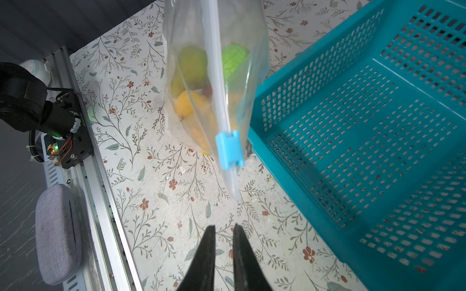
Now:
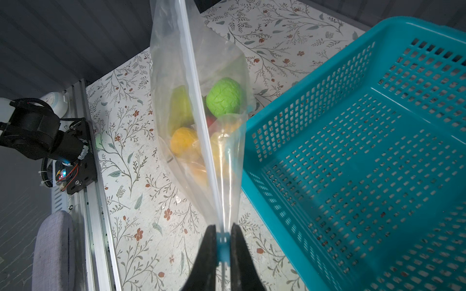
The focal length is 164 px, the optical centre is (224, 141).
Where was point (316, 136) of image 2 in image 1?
[318, 106]
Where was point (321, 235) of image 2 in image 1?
[322, 197]
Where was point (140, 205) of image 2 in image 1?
[143, 176]
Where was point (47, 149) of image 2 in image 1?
[37, 120]
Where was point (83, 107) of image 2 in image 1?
[69, 78]
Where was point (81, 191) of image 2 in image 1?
[78, 165]
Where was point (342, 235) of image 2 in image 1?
[341, 195]
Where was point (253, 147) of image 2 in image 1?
[261, 114]
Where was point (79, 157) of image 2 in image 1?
[71, 130]
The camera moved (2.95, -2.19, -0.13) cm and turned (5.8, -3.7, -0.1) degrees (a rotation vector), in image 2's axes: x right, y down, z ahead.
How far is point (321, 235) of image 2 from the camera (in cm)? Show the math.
In image 1: (322, 197)
Lens distortion: small, but non-square pixels can throw off triangulation
Estimated depth: about 24.6 cm
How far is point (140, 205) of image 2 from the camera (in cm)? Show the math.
In image 1: (143, 176)
Lens distortion: small
With the camera's turn undone = (143, 176) rotated by (-5.8, 3.7, 0.1) degrees = (154, 192)
Disparity in x = 154 - 140 = 14 px
Pixels from centre = 154 - 224 = -70 px
Depth = (focal length * move right - pixels from centre * move ahead) / disparity = (164 * 2.95 - (-70) * (-0.13)) / 14 = (483.8 - 9.1) / 14 = 474.7 / 14 = 33.9 cm
